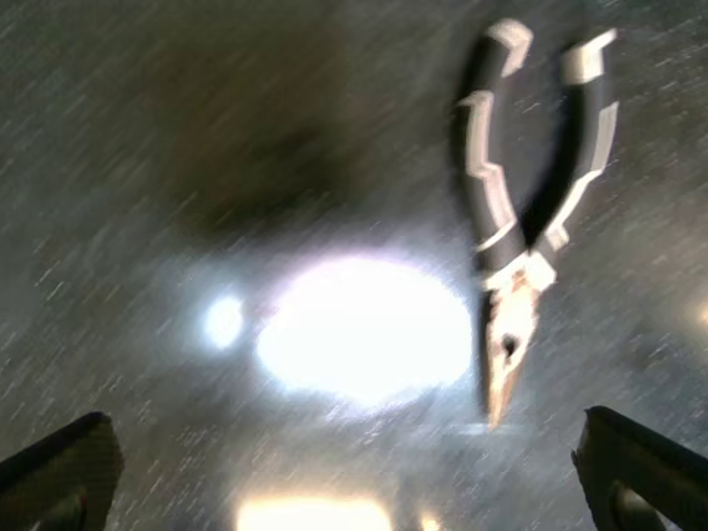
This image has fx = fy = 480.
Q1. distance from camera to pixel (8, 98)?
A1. 16.7 centimetres.

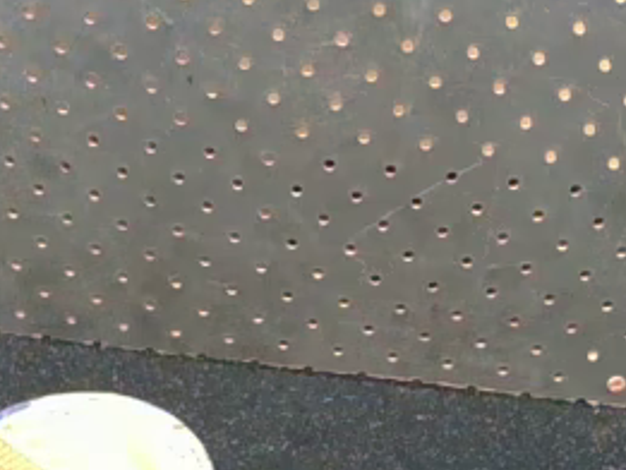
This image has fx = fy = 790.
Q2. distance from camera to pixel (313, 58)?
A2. 32.2 centimetres.

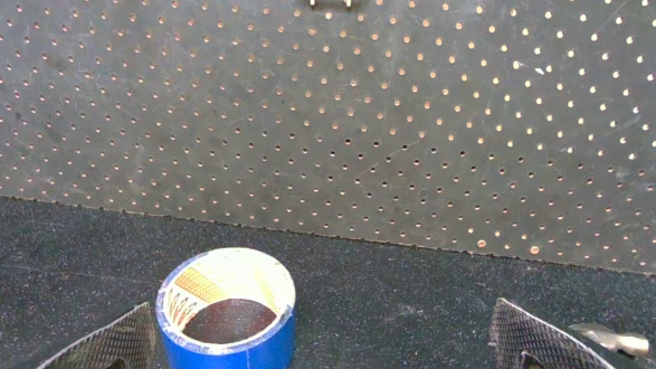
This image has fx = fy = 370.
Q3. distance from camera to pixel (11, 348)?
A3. 24.6 centimetres.

